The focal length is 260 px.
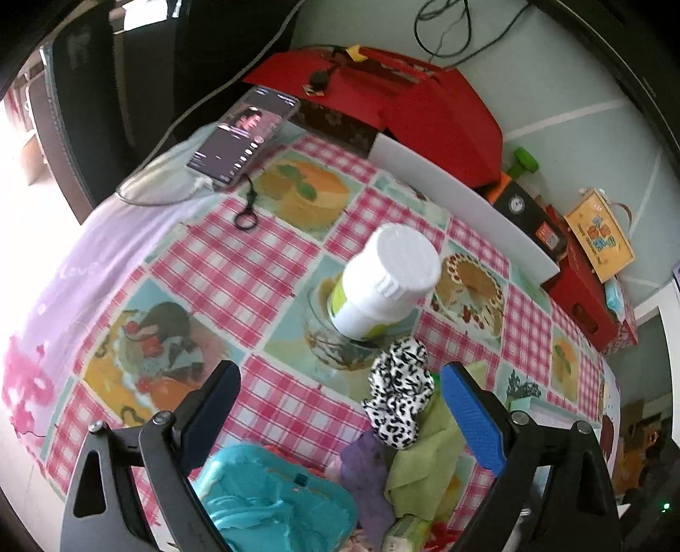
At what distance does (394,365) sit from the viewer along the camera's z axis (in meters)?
0.186

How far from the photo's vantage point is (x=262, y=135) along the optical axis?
27.0cm

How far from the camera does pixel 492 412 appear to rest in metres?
0.070

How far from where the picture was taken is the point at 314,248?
0.262 metres

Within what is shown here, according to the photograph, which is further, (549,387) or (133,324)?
(549,387)

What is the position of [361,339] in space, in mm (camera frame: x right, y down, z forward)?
(19, 40, 218)

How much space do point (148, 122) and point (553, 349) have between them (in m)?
0.966

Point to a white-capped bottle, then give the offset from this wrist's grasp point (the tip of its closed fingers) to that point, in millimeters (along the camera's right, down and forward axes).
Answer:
[383, 285], offset (26, -39, 22)

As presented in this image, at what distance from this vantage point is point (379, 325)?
18.6cm

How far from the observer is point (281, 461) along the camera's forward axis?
10.5 cm

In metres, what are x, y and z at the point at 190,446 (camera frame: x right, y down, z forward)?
(-0.046, 0.048, 0.061)

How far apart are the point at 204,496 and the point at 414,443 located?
0.146 metres

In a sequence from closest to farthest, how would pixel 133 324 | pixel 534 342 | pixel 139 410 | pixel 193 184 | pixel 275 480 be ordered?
pixel 275 480, pixel 139 410, pixel 133 324, pixel 193 184, pixel 534 342

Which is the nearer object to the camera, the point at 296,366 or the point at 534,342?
the point at 296,366

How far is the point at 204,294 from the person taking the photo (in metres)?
0.205

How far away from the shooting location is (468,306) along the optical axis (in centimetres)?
28.6

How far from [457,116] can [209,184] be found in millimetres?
376

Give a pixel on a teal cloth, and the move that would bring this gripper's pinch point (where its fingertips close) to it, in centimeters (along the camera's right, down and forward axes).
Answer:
(272, 505), offset (-3.0, 6.4, -4.3)

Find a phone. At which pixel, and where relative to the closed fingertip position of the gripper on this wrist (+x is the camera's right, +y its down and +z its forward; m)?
[242, 136], offset (-0.118, -0.226, 0.134)

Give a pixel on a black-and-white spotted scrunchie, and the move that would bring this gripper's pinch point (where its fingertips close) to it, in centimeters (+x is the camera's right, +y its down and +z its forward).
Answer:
[400, 395], offset (4.6, 4.2, 4.9)

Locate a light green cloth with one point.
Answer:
(425,463)

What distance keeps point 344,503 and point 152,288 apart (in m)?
0.218
